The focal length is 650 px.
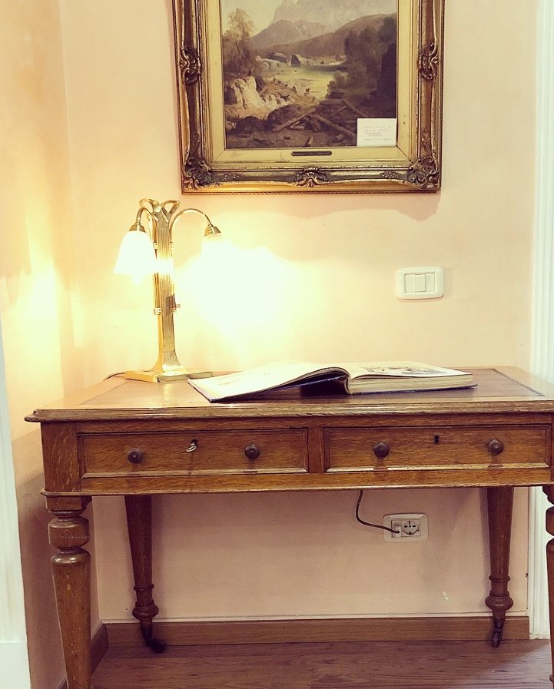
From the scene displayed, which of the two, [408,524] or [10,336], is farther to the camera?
[408,524]

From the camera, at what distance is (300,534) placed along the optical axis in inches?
77.0

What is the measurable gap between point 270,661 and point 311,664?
12 cm

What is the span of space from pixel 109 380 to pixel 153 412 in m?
0.46

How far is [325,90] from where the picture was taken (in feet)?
6.01

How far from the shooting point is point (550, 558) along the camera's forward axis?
1.37 meters

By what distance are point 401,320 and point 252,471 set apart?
2.43 feet

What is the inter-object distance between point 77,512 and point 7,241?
644 mm

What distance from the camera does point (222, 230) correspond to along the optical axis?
189 centimetres

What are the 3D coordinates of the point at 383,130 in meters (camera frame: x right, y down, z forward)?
(0.30, -0.60, 1.84)

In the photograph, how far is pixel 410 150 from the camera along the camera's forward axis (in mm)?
1836

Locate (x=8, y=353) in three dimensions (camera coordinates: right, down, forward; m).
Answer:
(-0.62, 0.02, 1.54)

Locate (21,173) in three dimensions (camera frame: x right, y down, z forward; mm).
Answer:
(-615, -410, 1624)

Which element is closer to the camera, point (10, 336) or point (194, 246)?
point (10, 336)

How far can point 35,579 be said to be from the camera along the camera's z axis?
1624 millimetres

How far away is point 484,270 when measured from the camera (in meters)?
1.87

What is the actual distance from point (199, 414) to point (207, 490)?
6.7 inches

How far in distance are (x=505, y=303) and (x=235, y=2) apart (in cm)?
112

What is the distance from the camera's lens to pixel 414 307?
189cm

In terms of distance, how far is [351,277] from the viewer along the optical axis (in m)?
1.89

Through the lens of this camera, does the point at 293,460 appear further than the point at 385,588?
No
